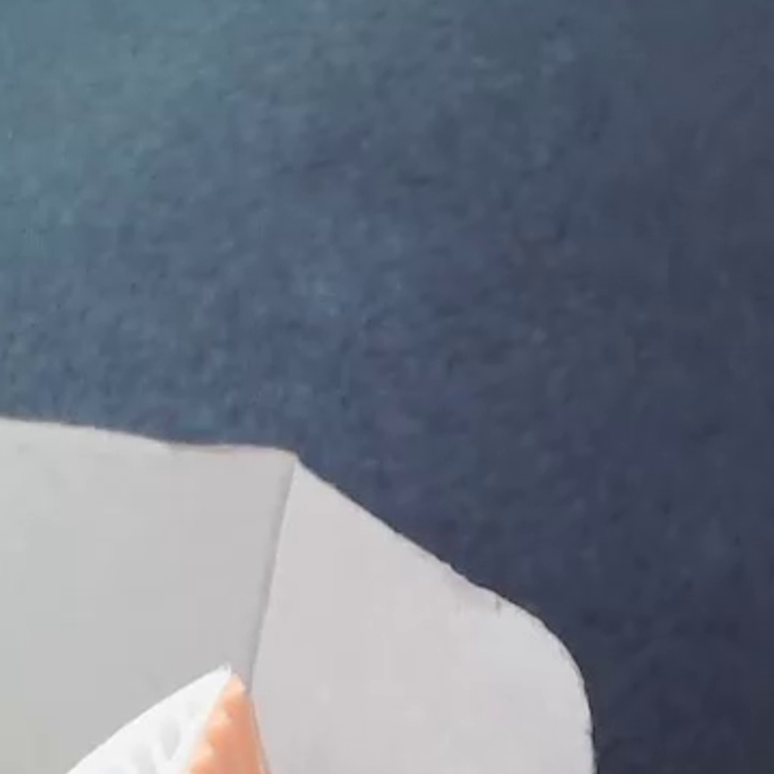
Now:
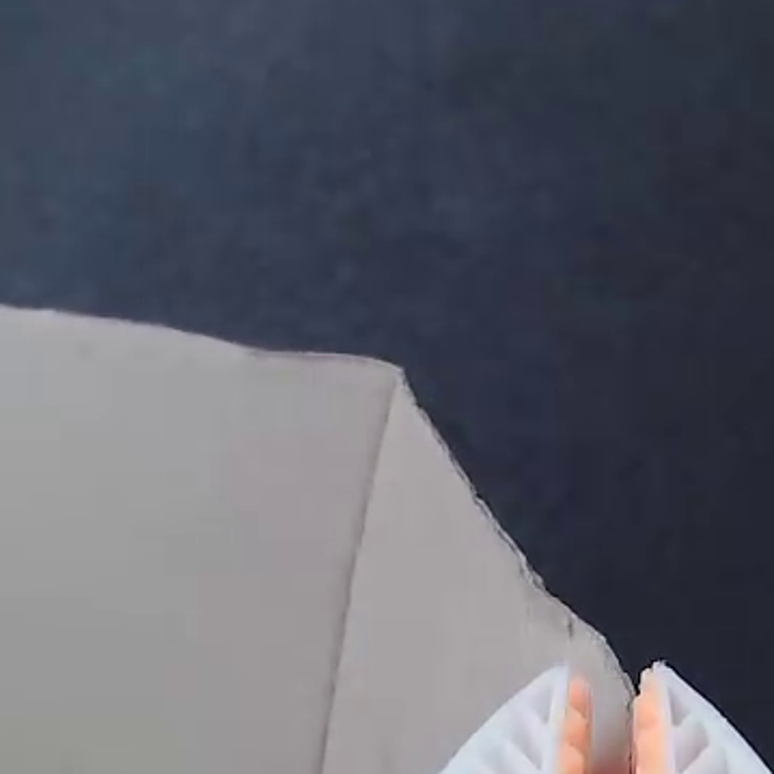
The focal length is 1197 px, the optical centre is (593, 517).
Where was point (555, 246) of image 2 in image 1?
[411, 321]
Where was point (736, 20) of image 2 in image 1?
[577, 85]
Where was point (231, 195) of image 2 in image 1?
[105, 288]
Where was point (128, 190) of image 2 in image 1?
[8, 288]
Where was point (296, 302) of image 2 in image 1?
[172, 390]
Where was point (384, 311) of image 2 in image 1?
[255, 394]
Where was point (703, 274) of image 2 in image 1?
[554, 338]
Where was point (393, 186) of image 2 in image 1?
[256, 272]
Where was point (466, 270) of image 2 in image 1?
[329, 350]
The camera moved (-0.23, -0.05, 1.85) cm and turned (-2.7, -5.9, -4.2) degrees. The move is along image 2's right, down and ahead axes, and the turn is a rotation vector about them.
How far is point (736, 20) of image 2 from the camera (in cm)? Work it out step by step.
In image 1: (577, 85)
Lens distortion: too large to triangulate
Estimated depth ≈ 43.8 cm
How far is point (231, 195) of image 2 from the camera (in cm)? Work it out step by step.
In image 1: (105, 288)
Lens distortion: too large to triangulate
Estimated depth ≈ 42.5 cm
